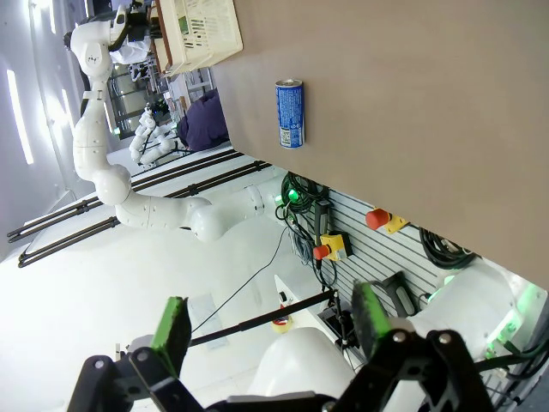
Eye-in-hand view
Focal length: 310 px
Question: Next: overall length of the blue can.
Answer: 14.1 centimetres

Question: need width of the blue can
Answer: 5.1 centimetres

